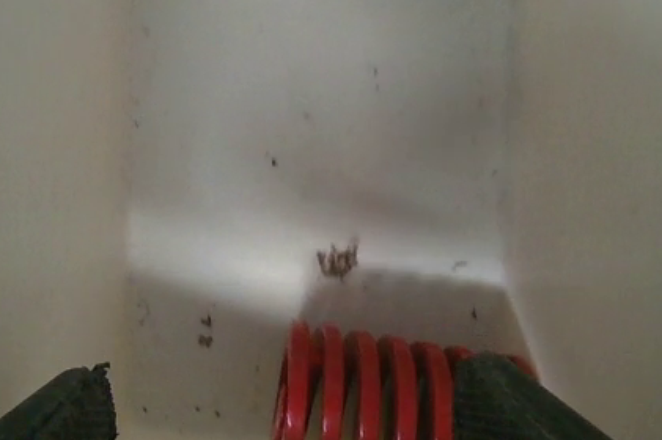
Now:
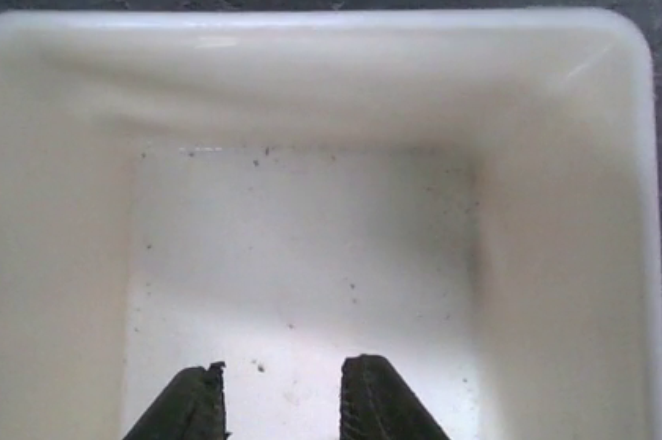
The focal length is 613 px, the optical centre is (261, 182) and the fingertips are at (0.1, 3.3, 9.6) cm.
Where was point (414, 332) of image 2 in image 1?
[442, 120]
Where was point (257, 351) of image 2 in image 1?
[268, 144]
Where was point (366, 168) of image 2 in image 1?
out of view
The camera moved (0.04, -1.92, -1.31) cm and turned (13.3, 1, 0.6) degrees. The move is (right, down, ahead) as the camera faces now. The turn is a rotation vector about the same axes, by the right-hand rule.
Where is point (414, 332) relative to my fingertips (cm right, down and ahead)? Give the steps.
Same point in image 1: (442, 120)
Lens distortion: small
Without the rotation = (442, 120) rotated by (-13.3, -1, -0.6) degrees = (431, 261)
Parallax in y = 261 - 332 = -71 px
Pixels from centre = 261 - 182 = 79 px
Depth = (focal length · move down - pixels from centre · move ahead) / parallax = (613 · (-1.92) - 79 · (-1.31)) / (-71) = (-1176.96 - (-103.49)) / (-71) = -1073.47 / (-71) = 15.1 cm
Right of the camera = (x - centre x) · depth / focal length = (414 - 261) · 15.1 / 613 = 3.8 cm
Down from the camera = (y - centre y) · depth / focal length = (332 - 182) · 15.1 / 613 = 3.7 cm
From the fingertips = (right, down, depth) - fingertips = (3.8, 3.7, 15.1) - (0.1, 3.3, 9.6) = (3.7, 0.4, 5.5) cm
Between the fingers? no
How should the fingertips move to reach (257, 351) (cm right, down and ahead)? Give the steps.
Same point in image 1: (268, 144)
Lens distortion: small
Without the rotation = (268, 144) rotated by (-13.3, -1, -0.6) degrees = (258, 287)
Parallax in y = 287 - 351 = -64 px
Pixels from centre = 287 - 182 = 105 px
Depth = (focal length · move down - pixels from centre · move ahead) / parallax = (613 · (-1.92) - 105 · (-1.31)) / (-64) = (-1176.96 - (-137.55)) / (-64) = -1039.41 / (-64) = 16.2 cm
Right of the camera = (x - centre x) · depth / focal length = (257 - 261) · 16.2 / 613 = -0.1 cm
Down from the camera = (y - centre y) · depth / focal length = (351 - 182) · 16.2 / 613 = 4.5 cm
From the fingertips = (right, down, depth) - fingertips = (-0.1, 4.5, 16.2) - (0.1, 3.3, 9.6) = (-0.2, 1.2, 6.6) cm
Between the fingers? no
